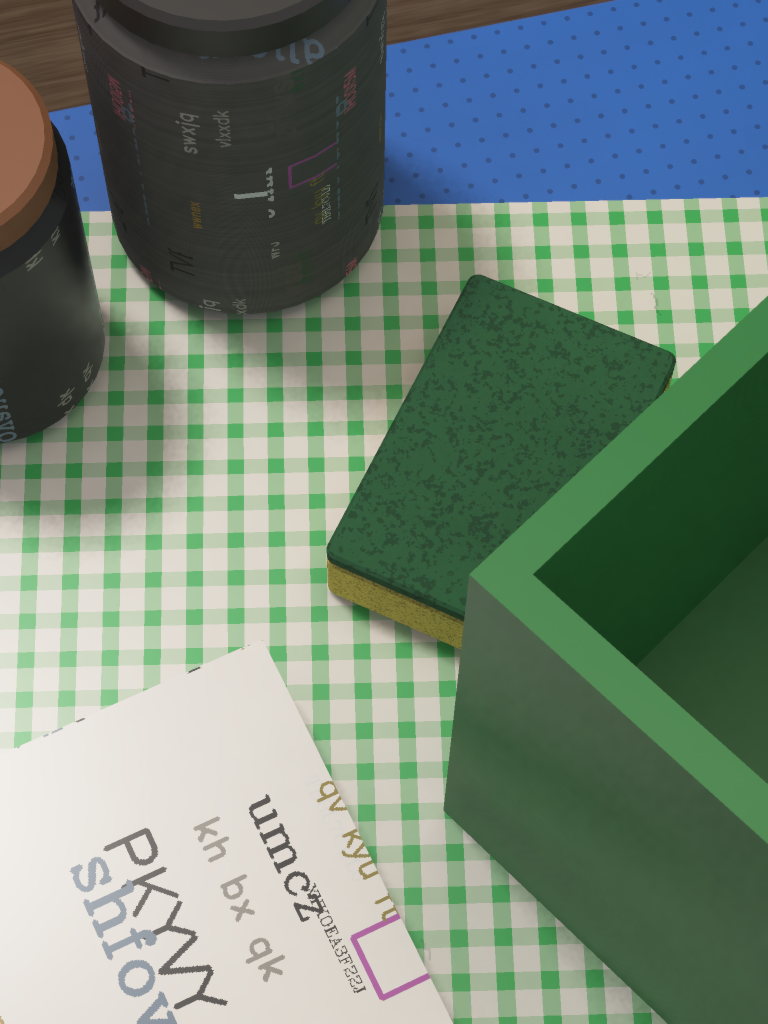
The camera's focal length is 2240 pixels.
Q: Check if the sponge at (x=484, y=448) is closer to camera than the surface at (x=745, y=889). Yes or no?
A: no
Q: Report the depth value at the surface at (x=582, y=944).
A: roughly 24.7 inches
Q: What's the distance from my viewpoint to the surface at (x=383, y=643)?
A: roughly 26.2 inches
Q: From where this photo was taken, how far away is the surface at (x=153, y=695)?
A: roughly 24.5 inches
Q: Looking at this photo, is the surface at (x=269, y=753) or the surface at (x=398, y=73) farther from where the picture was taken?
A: the surface at (x=398, y=73)
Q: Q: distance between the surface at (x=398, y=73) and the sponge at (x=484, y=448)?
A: roughly 6.3 inches
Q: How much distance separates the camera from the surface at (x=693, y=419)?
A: roughly 19.9 inches
